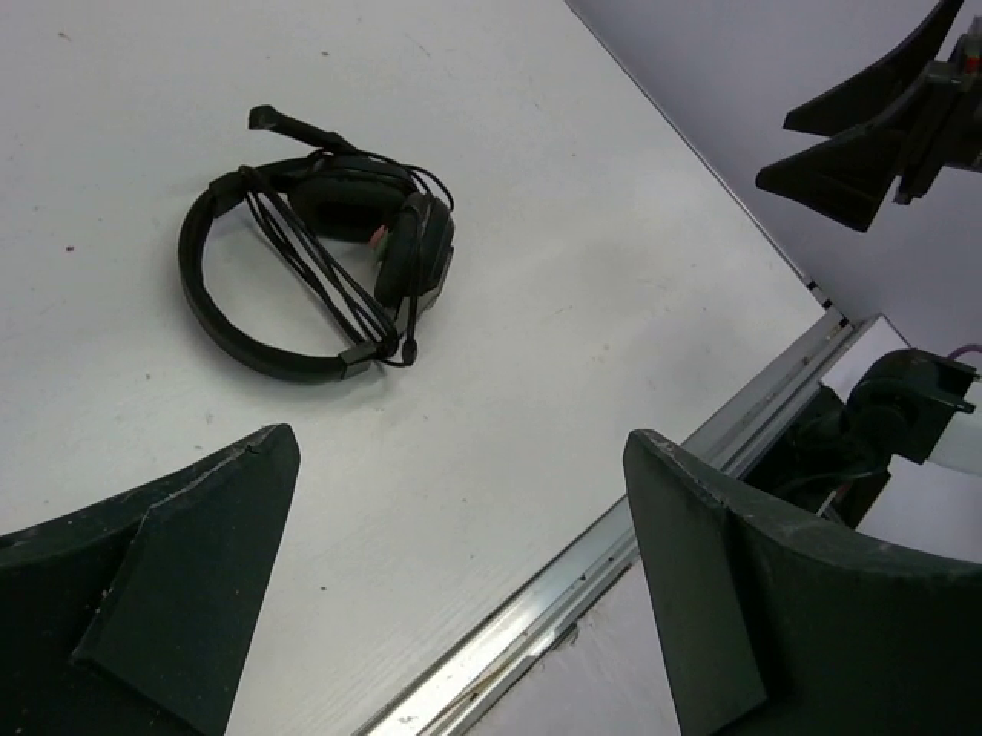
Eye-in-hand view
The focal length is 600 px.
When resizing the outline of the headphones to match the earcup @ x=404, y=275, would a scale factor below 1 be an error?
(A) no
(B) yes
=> A
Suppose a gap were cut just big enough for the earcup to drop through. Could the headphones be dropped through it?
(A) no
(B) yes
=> A
